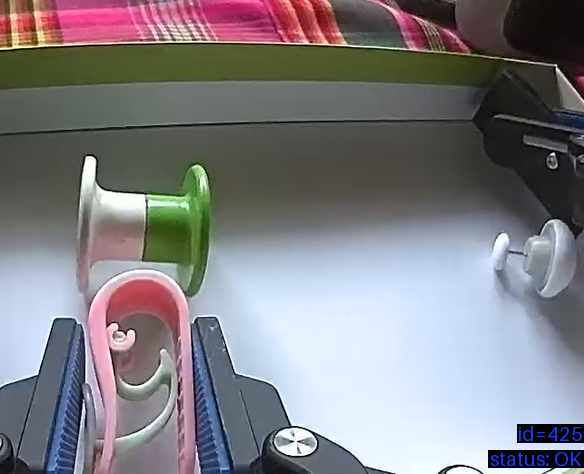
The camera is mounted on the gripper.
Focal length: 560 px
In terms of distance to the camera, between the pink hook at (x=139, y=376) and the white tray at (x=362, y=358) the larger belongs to the white tray.
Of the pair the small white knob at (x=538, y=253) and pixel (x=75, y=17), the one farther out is pixel (x=75, y=17).
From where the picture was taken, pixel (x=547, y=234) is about 182 millimeters away.
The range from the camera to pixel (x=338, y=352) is 155 millimeters.
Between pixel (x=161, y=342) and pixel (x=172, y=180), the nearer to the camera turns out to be pixel (x=161, y=342).
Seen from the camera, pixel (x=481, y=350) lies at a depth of 171 millimeters.
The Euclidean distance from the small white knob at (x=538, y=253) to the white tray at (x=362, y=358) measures 74 millimeters.
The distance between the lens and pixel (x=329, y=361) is 152 millimeters.
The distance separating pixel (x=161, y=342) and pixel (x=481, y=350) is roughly 104 millimeters.
